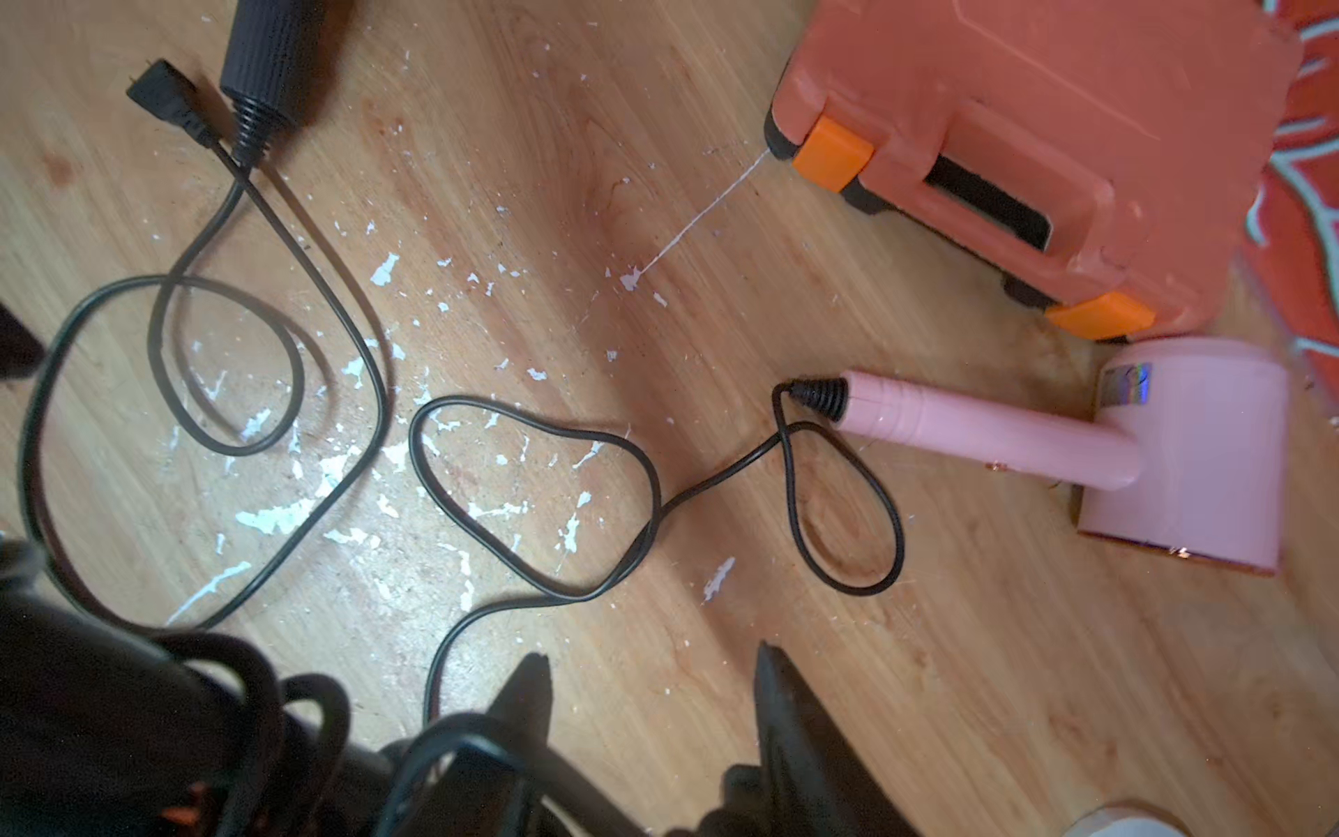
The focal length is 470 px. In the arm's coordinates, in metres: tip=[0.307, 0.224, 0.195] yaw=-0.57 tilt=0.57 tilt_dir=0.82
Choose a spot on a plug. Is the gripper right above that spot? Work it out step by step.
Plug: pixel (160, 91)
Where the gripper would land: (622, 532)
Offset right in the picture ≈ -0.248 m
Offset up in the picture ≈ 0.218 m
Picture right, in the arm's axes = (cos(yaw), sin(yaw)) = (cos(-0.57), sin(-0.57)) = (0.842, -0.540)
Picture up, in the arm's axes = (-sin(yaw), cos(yaw)) = (0.540, 0.842)
Move = offset right * picture right + offset up * picture up = -0.248 * (0.842, -0.540) + 0.218 * (0.540, 0.842) = (-0.091, 0.317) m
Goal = tip + move = (0.307, 0.224) + (-0.091, 0.317) = (0.216, 0.541) m
Distance to move = sqrt((-0.091)^2 + 0.317^2) = 0.330 m
Lined up (within 0.02 m)? 0.330 >= 0.02, so no
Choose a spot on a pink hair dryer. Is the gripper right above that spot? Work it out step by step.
Pink hair dryer: pixel (1174, 457)
Where the gripper would land: (622, 532)
Offset right in the picture ≈ 0.292 m
Offset up in the picture ≈ 0.042 m
Picture right, in the arm's axes = (cos(yaw), sin(yaw)) = (cos(-0.57), sin(-0.57)) = (0.842, -0.540)
Picture up, in the arm's axes = (-sin(yaw), cos(yaw)) = (0.540, 0.842)
Move = offset right * picture right + offset up * picture up = 0.292 * (0.842, -0.540) + 0.042 * (0.540, 0.842) = (0.269, -0.122) m
Goal = tip + move = (0.307, 0.224) + (0.269, -0.122) = (0.576, 0.102) m
Distance to move = sqrt(0.269^2 + (-0.122)^2) = 0.295 m
Lined up (within 0.02 m)? 0.295 >= 0.02, so no
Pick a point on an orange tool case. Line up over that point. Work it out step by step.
Orange tool case: pixel (1062, 129)
Where the gripper would land: (622, 532)
Offset right in the picture ≈ 0.233 m
Offset up in the picture ≈ 0.207 m
Picture right, in the arm's axes = (cos(yaw), sin(yaw)) = (cos(-0.57), sin(-0.57)) = (0.842, -0.540)
Picture up, in the arm's axes = (-sin(yaw), cos(yaw)) = (0.540, 0.842)
Move = offset right * picture right + offset up * picture up = 0.233 * (0.842, -0.540) + 0.207 * (0.540, 0.842) = (0.308, 0.048) m
Goal = tip + move = (0.307, 0.224) + (0.308, 0.048) = (0.615, 0.272) m
Distance to move = sqrt(0.308^2 + 0.048^2) = 0.312 m
Already lined up (within 0.02 m)? 0.312 >= 0.02, so no
